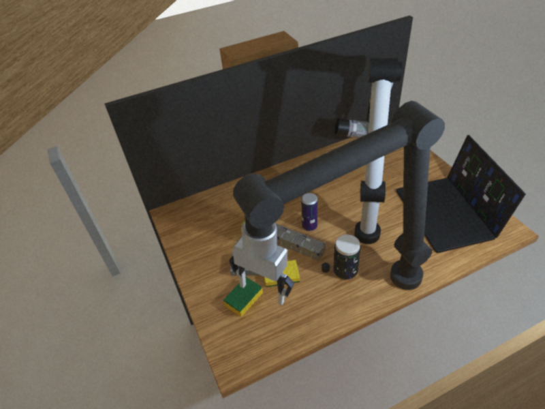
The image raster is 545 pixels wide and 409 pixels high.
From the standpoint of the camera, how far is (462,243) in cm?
137.9

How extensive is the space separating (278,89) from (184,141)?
371 millimetres

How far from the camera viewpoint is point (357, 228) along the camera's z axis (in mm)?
1426

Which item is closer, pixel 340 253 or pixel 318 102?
pixel 340 253

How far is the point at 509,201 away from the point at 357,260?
0.500 m

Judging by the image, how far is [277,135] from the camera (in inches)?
64.91

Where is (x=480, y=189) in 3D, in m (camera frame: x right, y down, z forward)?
(0.684, -0.048, 1.434)

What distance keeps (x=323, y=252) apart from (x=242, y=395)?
903mm

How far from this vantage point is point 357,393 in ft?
6.168

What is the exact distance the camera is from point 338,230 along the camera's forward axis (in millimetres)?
1472

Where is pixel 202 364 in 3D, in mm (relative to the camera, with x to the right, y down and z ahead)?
(-324, 740, 2023)

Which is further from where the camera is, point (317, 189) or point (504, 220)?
point (317, 189)

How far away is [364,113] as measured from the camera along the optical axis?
5.831ft

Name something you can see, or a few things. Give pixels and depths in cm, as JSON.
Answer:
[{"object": "laptop", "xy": [469, 201], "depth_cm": 149.0}, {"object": "box", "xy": [300, 243], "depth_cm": 139.3}, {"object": "can", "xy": [309, 211], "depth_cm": 140.6}, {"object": "jar", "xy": [346, 257], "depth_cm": 124.8}]

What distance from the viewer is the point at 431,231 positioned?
142.4 centimetres

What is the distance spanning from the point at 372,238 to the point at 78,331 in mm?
1607

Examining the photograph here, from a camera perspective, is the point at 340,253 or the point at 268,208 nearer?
the point at 268,208

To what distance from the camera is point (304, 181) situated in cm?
81.2
